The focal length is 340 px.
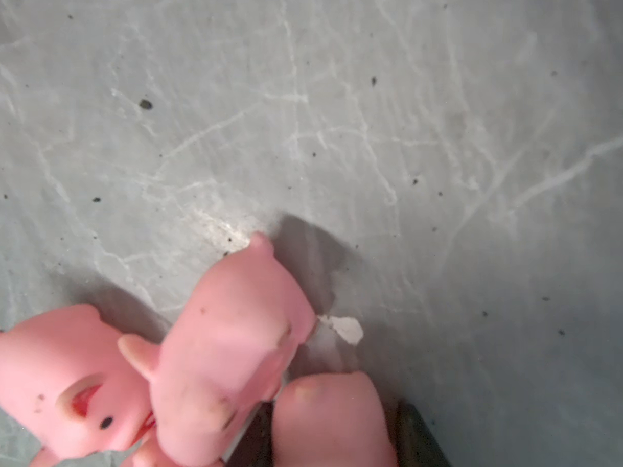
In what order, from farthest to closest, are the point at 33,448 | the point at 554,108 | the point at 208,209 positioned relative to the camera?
the point at 33,448
the point at 208,209
the point at 554,108

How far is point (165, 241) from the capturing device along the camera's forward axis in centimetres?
10.7

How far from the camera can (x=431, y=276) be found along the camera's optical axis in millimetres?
86

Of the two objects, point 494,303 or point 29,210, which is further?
point 29,210

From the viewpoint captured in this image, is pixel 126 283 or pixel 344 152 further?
pixel 126 283

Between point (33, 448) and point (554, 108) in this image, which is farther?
point (33, 448)

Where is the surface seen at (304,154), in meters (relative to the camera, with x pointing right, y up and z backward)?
(-0.001, 0.019, -0.090)

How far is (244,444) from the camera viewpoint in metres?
0.078

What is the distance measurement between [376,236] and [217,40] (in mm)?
63

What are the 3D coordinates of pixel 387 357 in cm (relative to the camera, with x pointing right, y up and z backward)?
(2.1, -3.2, -9.4)

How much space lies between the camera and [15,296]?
0.426ft

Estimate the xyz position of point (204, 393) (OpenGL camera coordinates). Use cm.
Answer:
(-2.2, -3.1, -7.4)

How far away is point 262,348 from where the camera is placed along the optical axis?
0.075 m

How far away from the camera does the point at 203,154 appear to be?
9.8 centimetres

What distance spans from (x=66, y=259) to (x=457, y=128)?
12.6 centimetres

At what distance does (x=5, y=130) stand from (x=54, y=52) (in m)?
0.031

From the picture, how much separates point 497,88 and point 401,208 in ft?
0.109

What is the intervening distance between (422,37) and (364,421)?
3.32 inches

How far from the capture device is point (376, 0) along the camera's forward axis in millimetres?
78

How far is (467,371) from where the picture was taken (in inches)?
3.49

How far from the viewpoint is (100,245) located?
0.376 ft

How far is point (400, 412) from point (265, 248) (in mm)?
53

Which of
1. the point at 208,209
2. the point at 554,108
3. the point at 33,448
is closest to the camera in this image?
the point at 554,108
